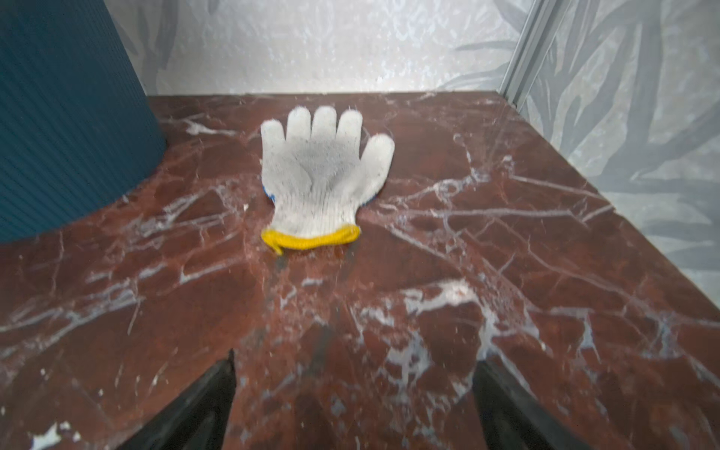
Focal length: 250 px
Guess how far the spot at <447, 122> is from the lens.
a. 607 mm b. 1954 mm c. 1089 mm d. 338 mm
d. 338 mm

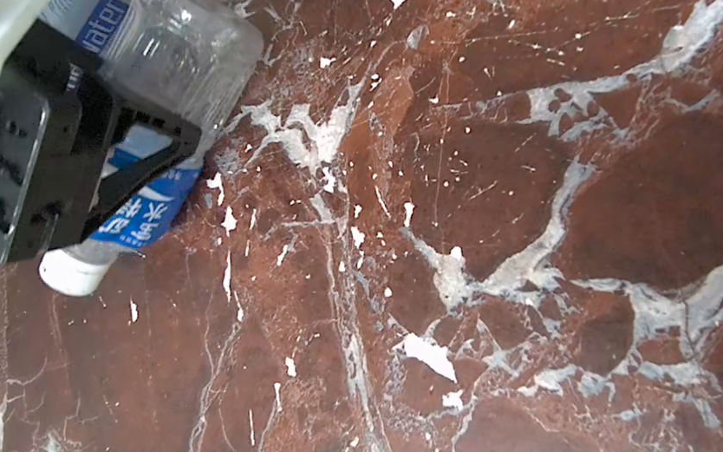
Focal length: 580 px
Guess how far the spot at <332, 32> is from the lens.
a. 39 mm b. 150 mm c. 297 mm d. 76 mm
c. 297 mm

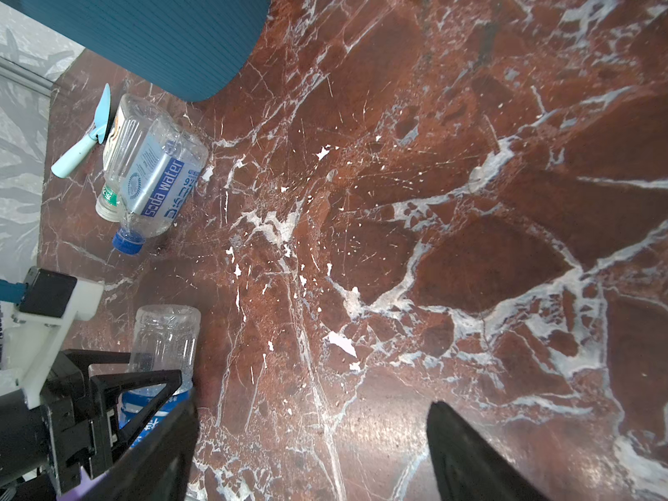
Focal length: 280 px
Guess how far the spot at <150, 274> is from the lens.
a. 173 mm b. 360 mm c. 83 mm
b. 360 mm

